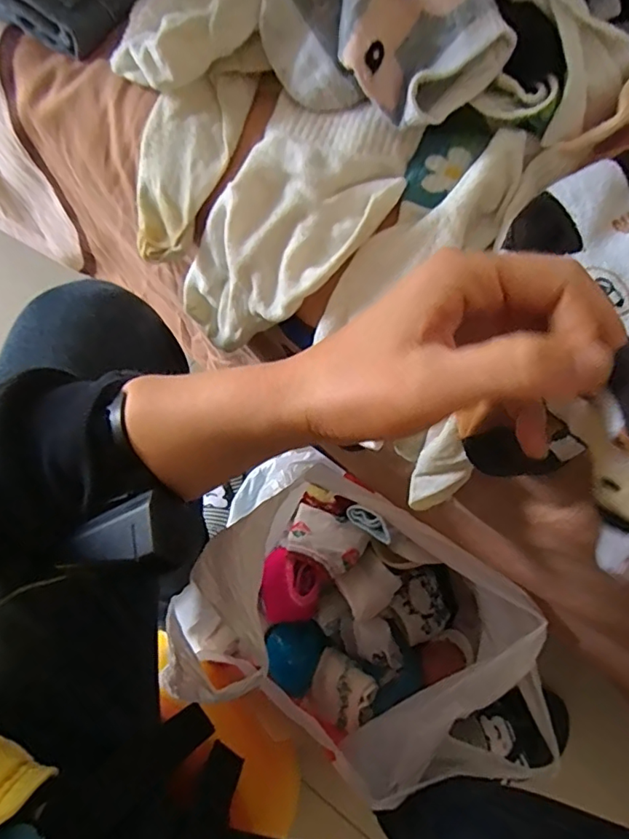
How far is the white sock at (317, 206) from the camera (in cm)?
32.8
